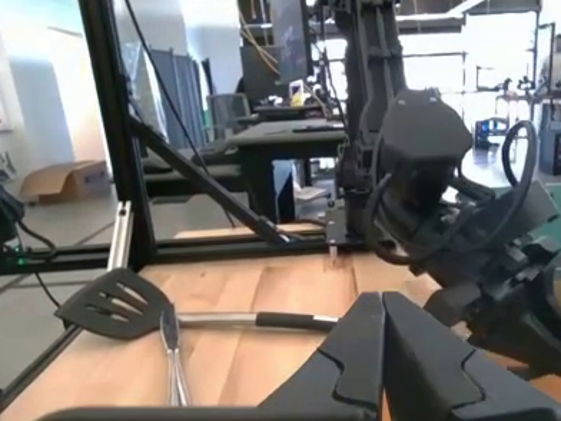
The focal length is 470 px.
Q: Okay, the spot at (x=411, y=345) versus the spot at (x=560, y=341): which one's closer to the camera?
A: The spot at (x=411, y=345).
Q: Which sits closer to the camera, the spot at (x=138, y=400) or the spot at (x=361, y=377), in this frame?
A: The spot at (x=361, y=377).
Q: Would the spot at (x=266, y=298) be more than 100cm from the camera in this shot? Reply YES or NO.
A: NO.
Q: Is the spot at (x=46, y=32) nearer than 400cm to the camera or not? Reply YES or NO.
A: NO.
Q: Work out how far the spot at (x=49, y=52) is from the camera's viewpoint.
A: Approx. 520.1cm.
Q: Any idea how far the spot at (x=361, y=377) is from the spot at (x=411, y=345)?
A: Approx. 1.6cm.
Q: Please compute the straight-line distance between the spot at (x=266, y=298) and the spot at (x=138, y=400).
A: Approx. 21.7cm.
